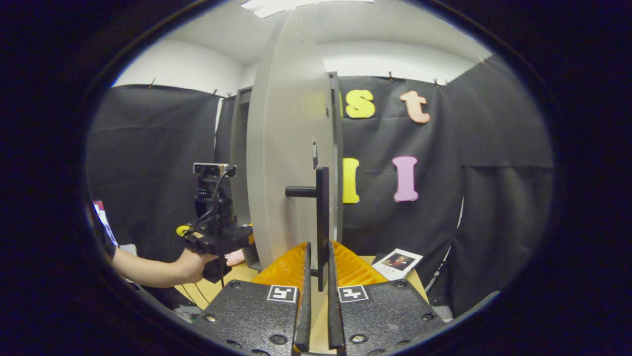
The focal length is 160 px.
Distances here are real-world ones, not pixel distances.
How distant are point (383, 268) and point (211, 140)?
51.68 inches

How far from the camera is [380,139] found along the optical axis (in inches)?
29.71

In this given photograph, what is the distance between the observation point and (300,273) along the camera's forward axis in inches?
3.52

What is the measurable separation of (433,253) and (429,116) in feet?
2.989

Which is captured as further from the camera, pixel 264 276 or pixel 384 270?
pixel 384 270

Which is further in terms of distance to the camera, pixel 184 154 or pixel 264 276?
pixel 184 154

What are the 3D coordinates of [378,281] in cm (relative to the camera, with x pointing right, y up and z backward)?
(3.7, -6.8, -7.1)

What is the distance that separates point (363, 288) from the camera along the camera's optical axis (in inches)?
2.45

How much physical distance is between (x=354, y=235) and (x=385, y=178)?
37.3 cm

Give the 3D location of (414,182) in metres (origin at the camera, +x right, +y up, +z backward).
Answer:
(0.501, -0.003, -0.702)

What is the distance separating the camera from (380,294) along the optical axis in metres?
0.054

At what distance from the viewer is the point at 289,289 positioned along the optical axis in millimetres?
64

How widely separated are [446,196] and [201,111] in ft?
5.642

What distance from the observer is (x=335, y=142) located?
400 mm

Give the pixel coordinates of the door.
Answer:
[289, 163]

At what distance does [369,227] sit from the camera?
758 millimetres

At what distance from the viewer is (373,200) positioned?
759 millimetres

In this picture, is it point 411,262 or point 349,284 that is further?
point 411,262

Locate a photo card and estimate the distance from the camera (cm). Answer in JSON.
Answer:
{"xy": [397, 262], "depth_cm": 48.4}
